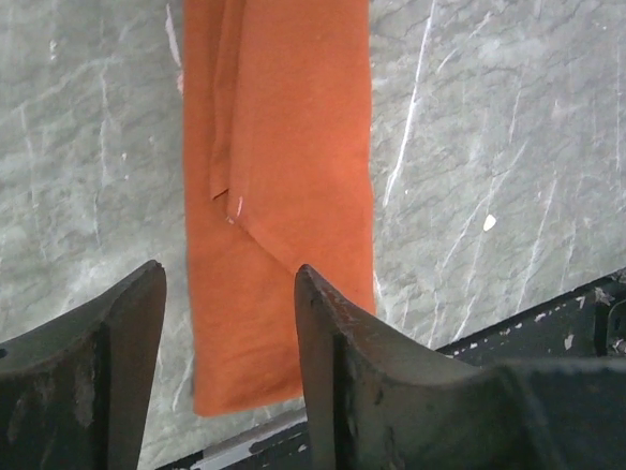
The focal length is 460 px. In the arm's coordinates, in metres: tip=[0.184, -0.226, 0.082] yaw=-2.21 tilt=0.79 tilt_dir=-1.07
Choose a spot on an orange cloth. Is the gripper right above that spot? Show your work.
Orange cloth: at (278, 81)
Where the gripper would land: (173, 225)
Error right in the picture ≈ 0.043 m
Error up in the picture ≈ 0.066 m
Picture right, in the arm's axes = (cos(yaw), sin(yaw)) = (cos(-2.21), sin(-2.21)) = (-0.597, -0.803)
Picture up, in the arm's axes = (-sin(yaw), cos(yaw)) = (0.803, -0.597)
Move = error right · picture right + error up · picture up = 0.043 · (-0.597, -0.803) + 0.066 · (0.803, -0.597) = (0.027, -0.074) m
New position = tip + move = (0.184, -0.226) + (0.027, -0.074) = (0.211, -0.300) m
Length of the move = √(0.027² + (-0.074)²) = 0.079 m
Lined up (within 0.02 m)? 0.079 ≥ 0.02, so no
